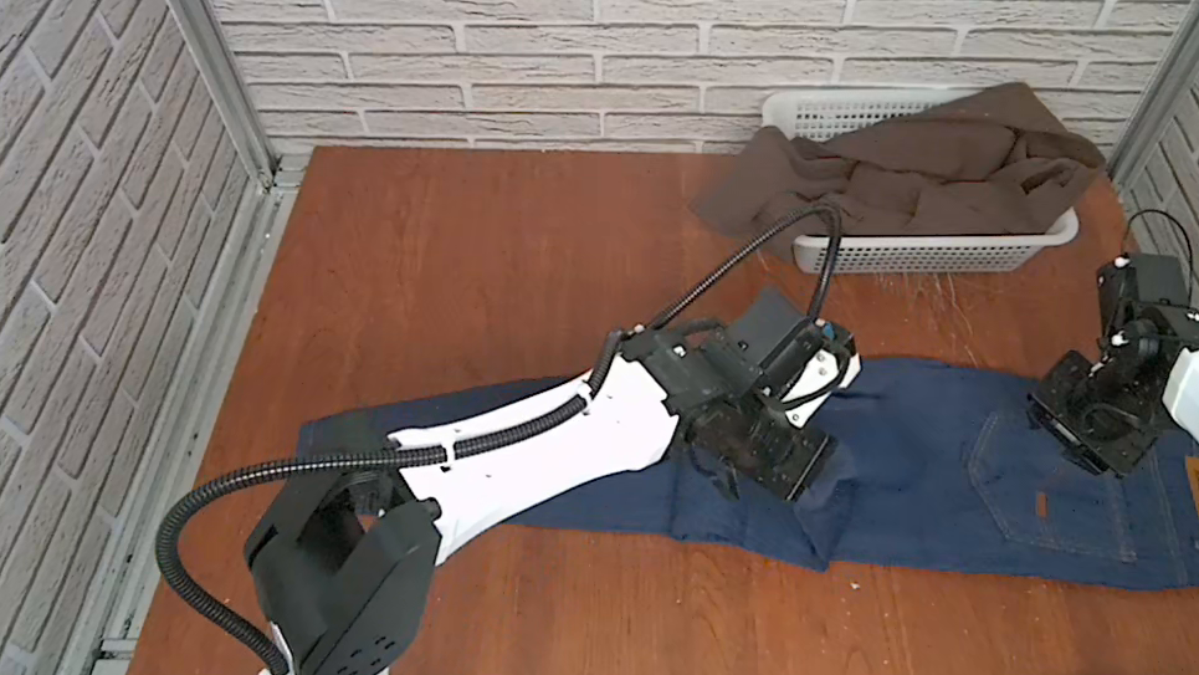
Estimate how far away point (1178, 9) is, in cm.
110.0
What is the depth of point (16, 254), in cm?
77.9
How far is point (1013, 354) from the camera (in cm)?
107.3
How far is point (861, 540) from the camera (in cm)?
90.0
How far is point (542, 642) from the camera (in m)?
0.847
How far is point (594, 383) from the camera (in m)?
0.559
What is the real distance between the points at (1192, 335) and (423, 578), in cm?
52.3
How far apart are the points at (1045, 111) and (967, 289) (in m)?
0.260
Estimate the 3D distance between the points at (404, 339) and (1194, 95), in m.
1.032
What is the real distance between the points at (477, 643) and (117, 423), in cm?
44.7
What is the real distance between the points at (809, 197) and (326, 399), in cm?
60.9
